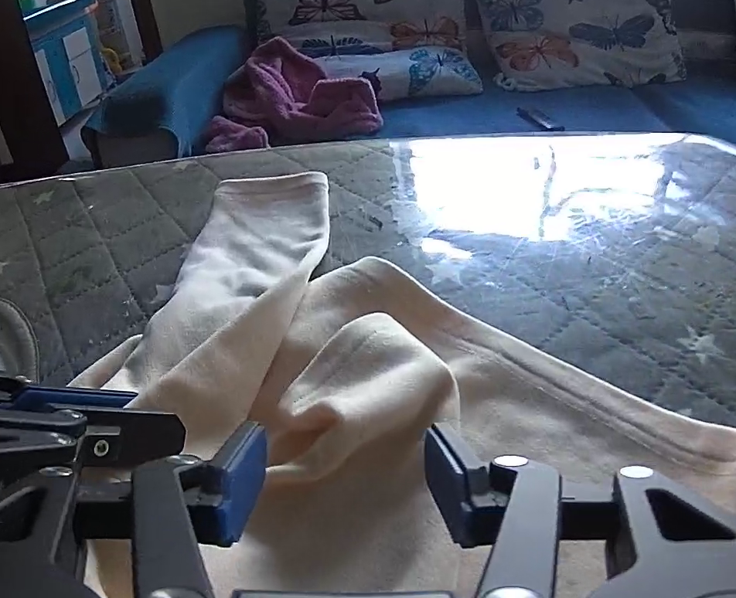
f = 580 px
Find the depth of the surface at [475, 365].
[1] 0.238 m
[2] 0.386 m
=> 1
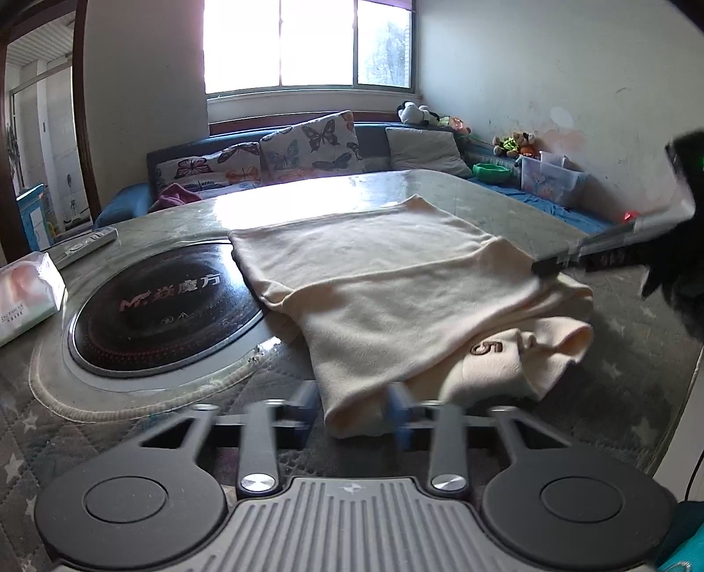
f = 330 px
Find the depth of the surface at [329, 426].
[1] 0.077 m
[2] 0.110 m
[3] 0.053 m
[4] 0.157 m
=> 4
